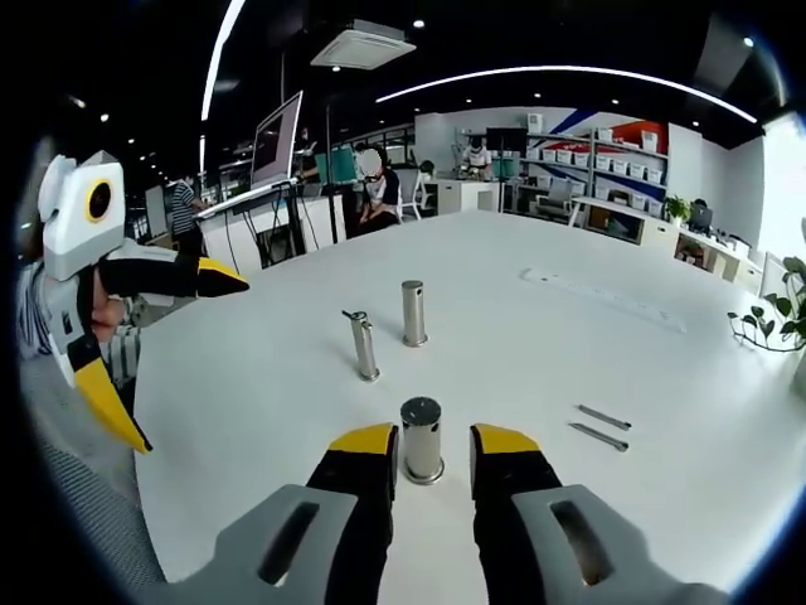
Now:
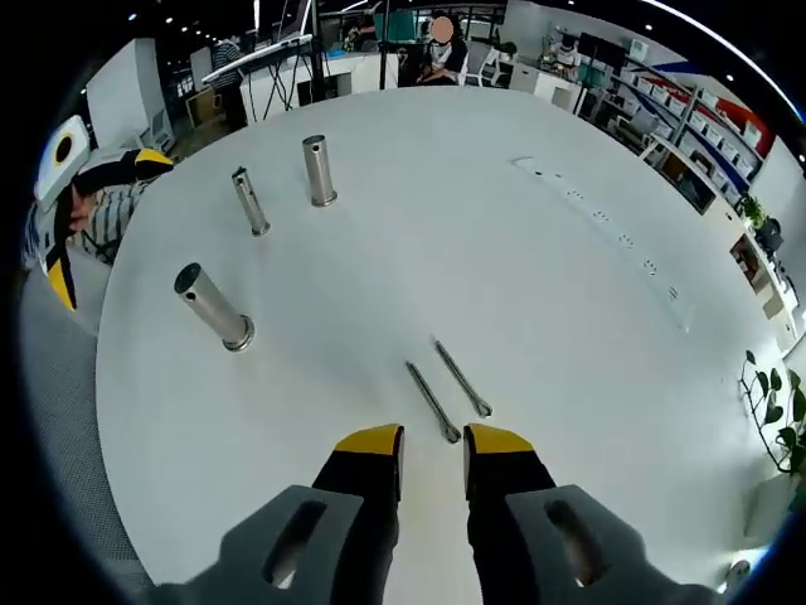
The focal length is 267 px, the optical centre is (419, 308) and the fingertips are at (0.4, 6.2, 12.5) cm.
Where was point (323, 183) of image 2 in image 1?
[418, 326]
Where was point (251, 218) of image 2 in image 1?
[363, 363]
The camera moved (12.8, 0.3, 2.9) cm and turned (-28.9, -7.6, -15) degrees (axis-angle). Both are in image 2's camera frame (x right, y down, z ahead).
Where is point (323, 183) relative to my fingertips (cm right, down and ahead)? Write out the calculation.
In image 1: (418, 326)
Lens distortion: too large to triangulate
Depth ≈ 20.2 cm
Right of the camera ≈ -8.3 cm
Down from the camera ≈ -10.8 cm
Offset = (right, down, depth) - fingertips = (-8.3, -10.8, 20.2) - (0.4, 6.2, 12.5) = (-8.7, -17.0, 7.7) cm
Between the fingers? no
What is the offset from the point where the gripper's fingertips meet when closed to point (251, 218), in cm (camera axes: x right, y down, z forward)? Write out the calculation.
In image 1: (363, 363)
Lens distortion: too large to triangulate
Depth ≈ 18.3 cm
Right of the camera ≈ -14.1 cm
Down from the camera ≈ -7.6 cm
Offset = (right, down, depth) - fingertips = (-14.1, -7.6, 18.3) - (0.4, 6.2, 12.5) = (-14.5, -13.8, 5.8) cm
Between the fingers? no
